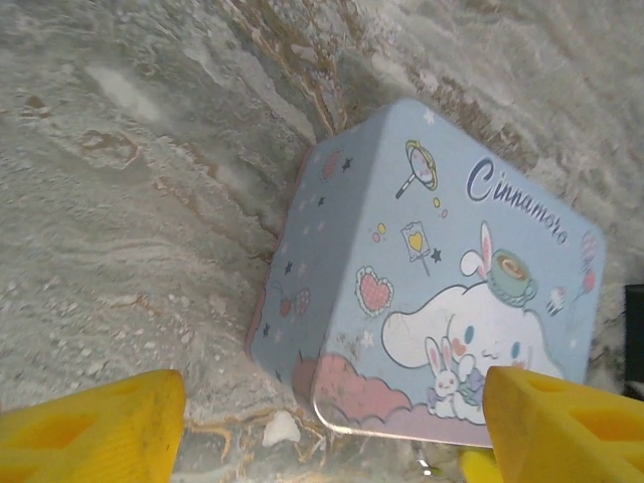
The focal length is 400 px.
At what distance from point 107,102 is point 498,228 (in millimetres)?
183

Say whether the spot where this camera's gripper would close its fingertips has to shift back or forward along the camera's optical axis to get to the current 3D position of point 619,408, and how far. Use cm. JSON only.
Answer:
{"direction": "back", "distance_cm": 2.4}

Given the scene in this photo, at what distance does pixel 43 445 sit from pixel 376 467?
0.706 feet

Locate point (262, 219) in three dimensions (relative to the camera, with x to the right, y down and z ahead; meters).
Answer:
(-0.033, -0.011, 0.203)

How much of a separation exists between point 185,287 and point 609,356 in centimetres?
40.6

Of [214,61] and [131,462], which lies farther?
[214,61]

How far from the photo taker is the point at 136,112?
0.174 metres

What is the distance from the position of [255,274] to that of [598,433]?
157mm

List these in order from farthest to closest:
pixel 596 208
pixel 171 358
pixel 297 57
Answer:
pixel 596 208 → pixel 297 57 → pixel 171 358

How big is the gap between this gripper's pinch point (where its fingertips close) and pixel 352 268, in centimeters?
5.6

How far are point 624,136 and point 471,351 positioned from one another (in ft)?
1.224

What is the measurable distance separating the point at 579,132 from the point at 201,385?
381 mm

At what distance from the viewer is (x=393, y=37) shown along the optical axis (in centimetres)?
25.0

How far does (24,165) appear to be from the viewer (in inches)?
6.04

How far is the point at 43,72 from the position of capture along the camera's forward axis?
157mm

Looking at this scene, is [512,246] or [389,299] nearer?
[389,299]

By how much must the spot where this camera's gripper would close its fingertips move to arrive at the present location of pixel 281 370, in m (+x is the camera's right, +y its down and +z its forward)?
(-0.019, 0.016, 0.063)

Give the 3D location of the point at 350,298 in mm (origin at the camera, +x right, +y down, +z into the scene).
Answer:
(9, 20, 142)

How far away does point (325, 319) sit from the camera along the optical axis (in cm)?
14.1

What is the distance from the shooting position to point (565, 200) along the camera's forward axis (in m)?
0.347

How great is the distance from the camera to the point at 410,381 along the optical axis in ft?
0.511

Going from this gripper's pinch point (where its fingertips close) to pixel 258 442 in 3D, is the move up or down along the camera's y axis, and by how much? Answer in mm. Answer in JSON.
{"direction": "down", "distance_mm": 67}

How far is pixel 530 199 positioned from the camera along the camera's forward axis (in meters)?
0.194

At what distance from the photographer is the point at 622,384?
1.292 feet

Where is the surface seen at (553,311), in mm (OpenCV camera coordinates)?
(119, 36, 205)

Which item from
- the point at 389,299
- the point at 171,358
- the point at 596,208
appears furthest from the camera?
the point at 596,208

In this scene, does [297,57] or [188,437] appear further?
[297,57]
